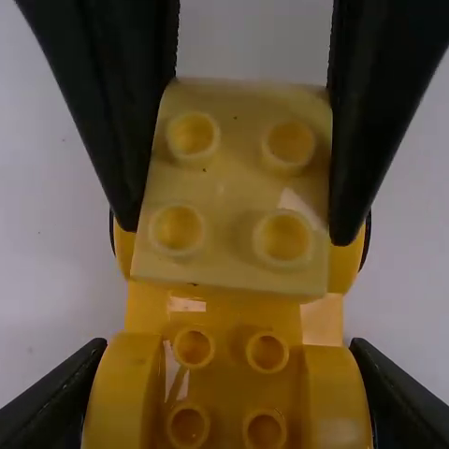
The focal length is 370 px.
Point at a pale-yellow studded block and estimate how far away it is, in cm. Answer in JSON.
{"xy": [234, 215], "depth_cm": 6.6}
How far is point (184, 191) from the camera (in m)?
0.066
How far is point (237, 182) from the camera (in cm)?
6.6
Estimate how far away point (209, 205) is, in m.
0.066
